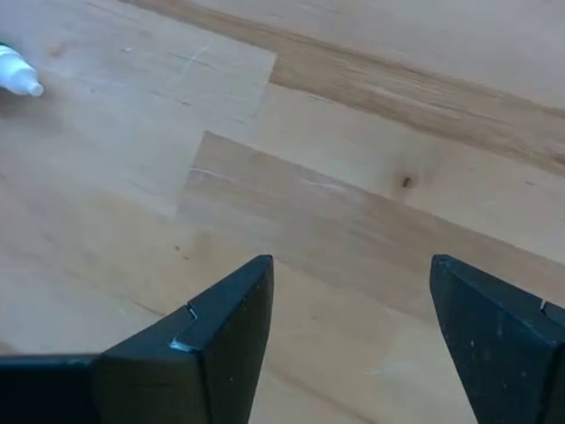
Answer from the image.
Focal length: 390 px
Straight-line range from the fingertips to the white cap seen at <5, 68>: 189 mm.
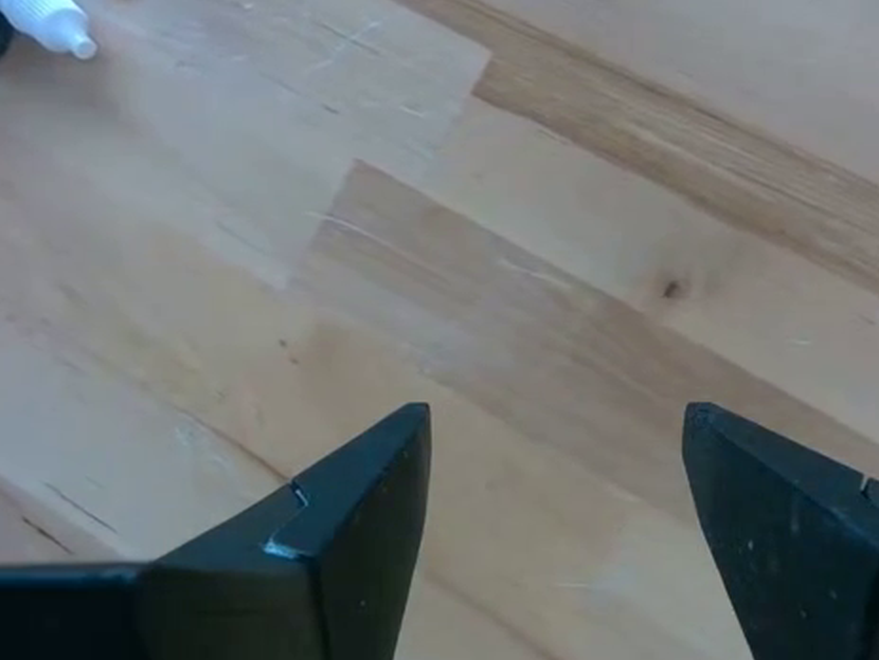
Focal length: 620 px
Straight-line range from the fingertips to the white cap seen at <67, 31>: 179 mm.
